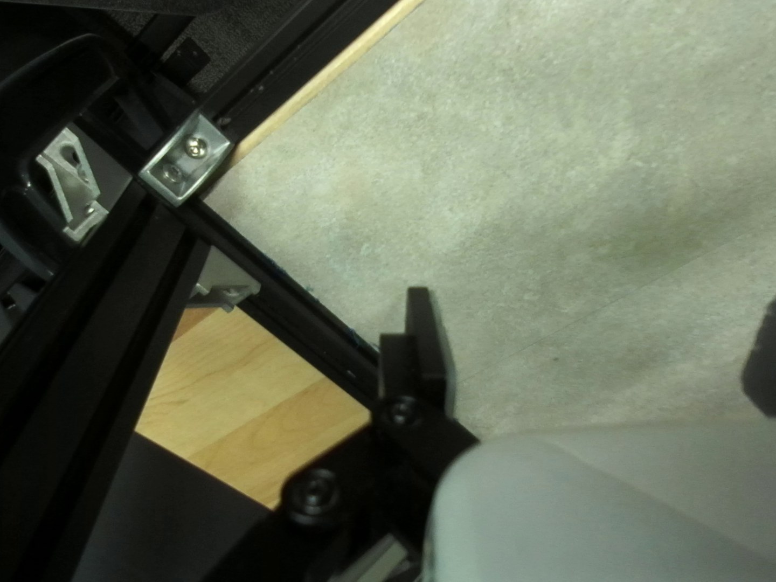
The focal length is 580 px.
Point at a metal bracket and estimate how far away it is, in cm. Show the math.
Location: (194, 150)
Edge pixels: (157, 191), (216, 127)
Size in the image = sqrt((216 - 157)^2 + (191 - 127)^2) = 87 px
Actual size ≈ 3.4 cm
Distance from the camera = focal length * actual size / size in the image = 580 * 3.4 / 87 = 22.7 cm
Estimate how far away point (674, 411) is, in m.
0.335
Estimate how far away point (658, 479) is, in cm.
7.3
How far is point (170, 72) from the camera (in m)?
1.095
